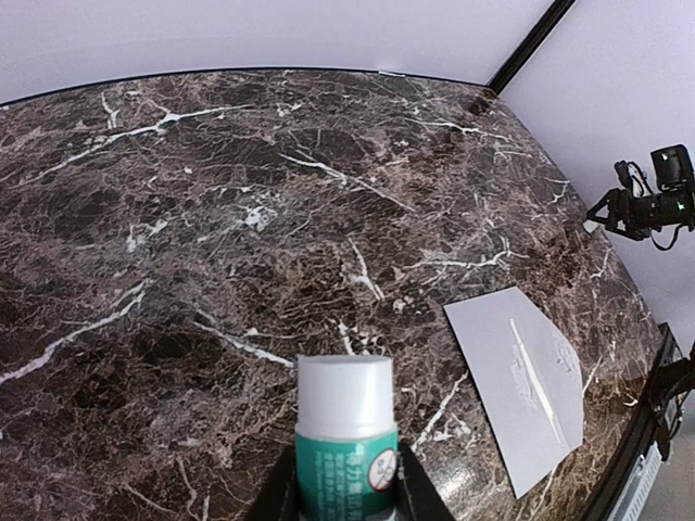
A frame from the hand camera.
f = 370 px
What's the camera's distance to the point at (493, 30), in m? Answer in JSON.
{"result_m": 0.649}

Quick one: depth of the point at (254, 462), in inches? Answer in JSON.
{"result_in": 9.3}

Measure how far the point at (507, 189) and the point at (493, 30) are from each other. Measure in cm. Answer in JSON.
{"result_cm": 39.6}

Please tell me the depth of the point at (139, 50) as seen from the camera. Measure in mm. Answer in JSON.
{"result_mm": 369}

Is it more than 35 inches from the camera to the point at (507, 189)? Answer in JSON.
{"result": false}

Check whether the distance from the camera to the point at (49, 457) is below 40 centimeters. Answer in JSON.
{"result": true}

